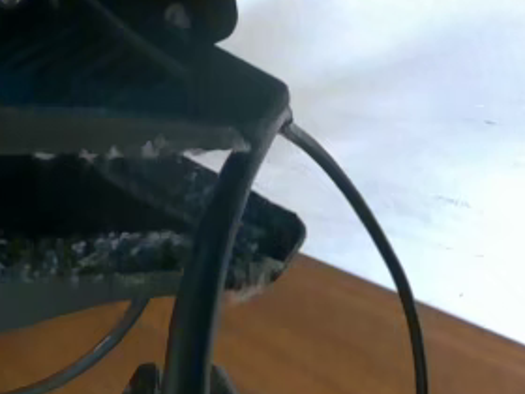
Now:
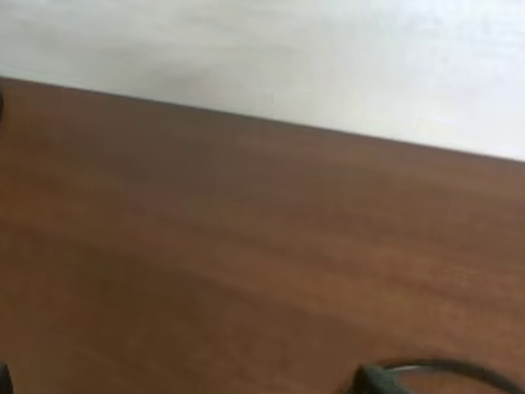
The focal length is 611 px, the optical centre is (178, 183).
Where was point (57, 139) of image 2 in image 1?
hidden
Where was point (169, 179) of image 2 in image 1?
[340, 348]
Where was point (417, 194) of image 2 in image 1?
out of view
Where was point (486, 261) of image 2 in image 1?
out of view
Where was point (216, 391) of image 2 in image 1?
out of view
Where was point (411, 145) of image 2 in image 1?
out of view
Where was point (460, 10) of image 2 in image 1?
out of view
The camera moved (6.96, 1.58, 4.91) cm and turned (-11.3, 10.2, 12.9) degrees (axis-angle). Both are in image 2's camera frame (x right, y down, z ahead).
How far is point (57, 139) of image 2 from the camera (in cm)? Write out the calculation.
Match in image 1: hidden, so can't triangulate
Depth by eye: about 60.4 cm
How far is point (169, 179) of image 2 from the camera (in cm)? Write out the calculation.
Match in image 1: (340, 348)
Lens distortion: small
With the camera's turn undone = (340, 348) rotated by (11.3, -10.2, -12.9) degrees = (243, 195)
Disparity in x = 243 - 169 = 74 px
Pixels from centre = 243 - 178 = 65 px
Depth = (focal length * move right - pixels from centre * move ahead) / disparity = (611 * 6.96 - 65 * 4.91) / 74 = (4252.56 - 319.15) / 74 = 3933.41 / 74 = 53.2 cm
